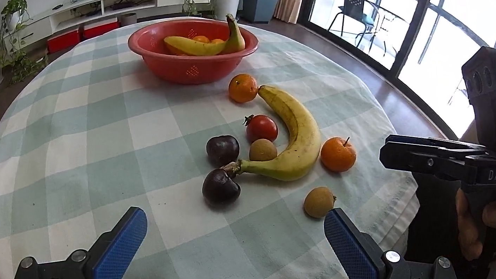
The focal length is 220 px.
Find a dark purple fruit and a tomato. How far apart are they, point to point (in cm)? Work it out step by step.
Dark purple fruit: pixel (221, 190), depth ≈ 16.5 cm
Tomato: pixel (262, 127), depth ≈ 21.3 cm
Offset across the image ≈ 6.5 cm
Depth offset = 21.3 - 16.5 = 4.8 cm
Distance = sqrt(offset across the image^2 + depth offset^2) = sqrt(6.5^2 + 4.8^2) = 8.1 cm
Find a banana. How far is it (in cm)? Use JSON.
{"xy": [298, 158], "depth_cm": 18.8}
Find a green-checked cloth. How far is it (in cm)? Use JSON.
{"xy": [98, 137], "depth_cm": 20.4}
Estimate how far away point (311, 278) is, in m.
0.14
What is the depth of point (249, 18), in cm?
208.6
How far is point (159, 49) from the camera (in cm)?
33.0
